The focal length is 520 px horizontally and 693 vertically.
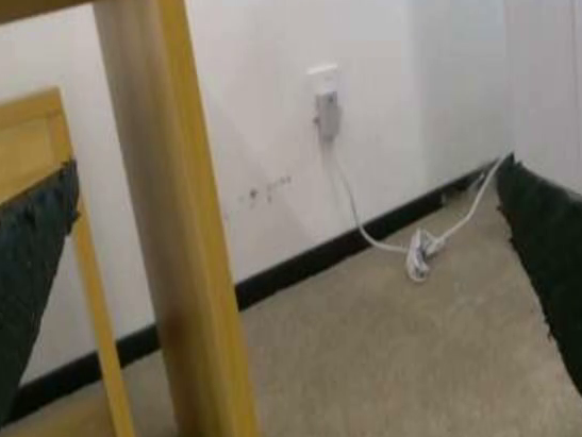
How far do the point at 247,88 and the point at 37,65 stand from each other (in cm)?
45.4

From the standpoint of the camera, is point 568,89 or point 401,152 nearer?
point 568,89

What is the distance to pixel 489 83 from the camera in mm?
1532

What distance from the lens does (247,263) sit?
1254mm

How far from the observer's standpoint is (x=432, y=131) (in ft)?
4.749

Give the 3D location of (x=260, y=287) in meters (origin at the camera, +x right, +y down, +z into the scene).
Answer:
(-0.077, 0.123, 1.272)

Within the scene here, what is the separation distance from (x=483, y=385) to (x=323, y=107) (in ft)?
2.030

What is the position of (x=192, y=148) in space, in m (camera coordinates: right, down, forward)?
(-0.083, -0.045, 0.425)

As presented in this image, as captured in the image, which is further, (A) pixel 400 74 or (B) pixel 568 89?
(A) pixel 400 74

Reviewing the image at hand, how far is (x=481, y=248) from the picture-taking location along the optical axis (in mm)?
1250

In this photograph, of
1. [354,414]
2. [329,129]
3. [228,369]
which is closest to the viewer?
[228,369]

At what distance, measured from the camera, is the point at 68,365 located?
108.6 cm

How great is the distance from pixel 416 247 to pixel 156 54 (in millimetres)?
935

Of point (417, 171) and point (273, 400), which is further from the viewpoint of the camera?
point (417, 171)

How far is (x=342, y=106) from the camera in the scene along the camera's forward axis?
130.1cm

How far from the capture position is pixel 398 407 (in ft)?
2.797

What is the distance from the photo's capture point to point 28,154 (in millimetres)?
408

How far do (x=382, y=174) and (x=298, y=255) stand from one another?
285mm

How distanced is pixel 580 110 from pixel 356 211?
551 millimetres

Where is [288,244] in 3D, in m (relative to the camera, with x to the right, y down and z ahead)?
(-0.007, 0.043, 1.292)

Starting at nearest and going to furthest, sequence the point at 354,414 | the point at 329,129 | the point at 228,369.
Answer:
1. the point at 228,369
2. the point at 354,414
3. the point at 329,129

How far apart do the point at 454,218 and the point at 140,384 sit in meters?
0.870

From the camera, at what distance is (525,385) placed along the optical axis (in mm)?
838
